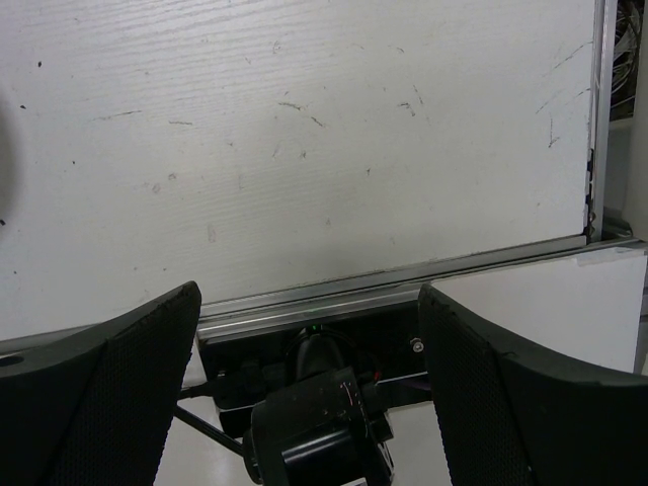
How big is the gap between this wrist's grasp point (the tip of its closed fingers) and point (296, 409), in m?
0.108

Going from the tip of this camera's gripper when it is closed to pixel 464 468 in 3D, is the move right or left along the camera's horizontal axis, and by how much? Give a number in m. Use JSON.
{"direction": "right", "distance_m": 0.042}

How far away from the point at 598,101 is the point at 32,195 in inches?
17.13

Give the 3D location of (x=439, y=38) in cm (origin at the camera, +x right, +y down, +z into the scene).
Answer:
(8.2, -15.0, 28.0)

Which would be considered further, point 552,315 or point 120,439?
point 552,315

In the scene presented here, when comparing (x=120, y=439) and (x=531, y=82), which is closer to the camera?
(x=120, y=439)

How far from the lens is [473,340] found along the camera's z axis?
0.094m

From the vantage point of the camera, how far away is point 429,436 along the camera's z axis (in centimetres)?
40.0

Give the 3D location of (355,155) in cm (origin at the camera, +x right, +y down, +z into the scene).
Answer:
(2.4, -7.1, 30.1)

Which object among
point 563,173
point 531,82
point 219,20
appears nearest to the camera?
point 219,20

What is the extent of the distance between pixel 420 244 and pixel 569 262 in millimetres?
137

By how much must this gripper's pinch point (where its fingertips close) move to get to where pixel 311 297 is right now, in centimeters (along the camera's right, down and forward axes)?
(-0.5, 2.4, 18.8)

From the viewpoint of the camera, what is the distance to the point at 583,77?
298 mm

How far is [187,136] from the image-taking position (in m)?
0.286

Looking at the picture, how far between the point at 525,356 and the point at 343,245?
0.807ft

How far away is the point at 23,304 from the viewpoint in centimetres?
31.6

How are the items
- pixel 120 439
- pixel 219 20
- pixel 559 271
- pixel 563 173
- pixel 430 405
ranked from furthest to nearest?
1. pixel 430 405
2. pixel 559 271
3. pixel 563 173
4. pixel 219 20
5. pixel 120 439

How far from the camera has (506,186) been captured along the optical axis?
321 mm

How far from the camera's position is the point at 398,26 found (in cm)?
27.5

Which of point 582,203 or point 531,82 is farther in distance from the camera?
point 582,203

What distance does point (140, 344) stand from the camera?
0.102m

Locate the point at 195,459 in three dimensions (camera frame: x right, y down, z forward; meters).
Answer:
(-0.123, 0.201, 0.375)

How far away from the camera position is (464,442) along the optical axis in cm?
10.0

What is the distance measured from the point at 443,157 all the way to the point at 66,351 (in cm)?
28.5

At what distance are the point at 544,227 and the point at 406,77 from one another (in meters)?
0.174

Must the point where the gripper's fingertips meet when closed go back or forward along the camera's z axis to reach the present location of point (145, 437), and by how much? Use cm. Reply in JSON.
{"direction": "back", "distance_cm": 4.4}

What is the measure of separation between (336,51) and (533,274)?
24.8 centimetres
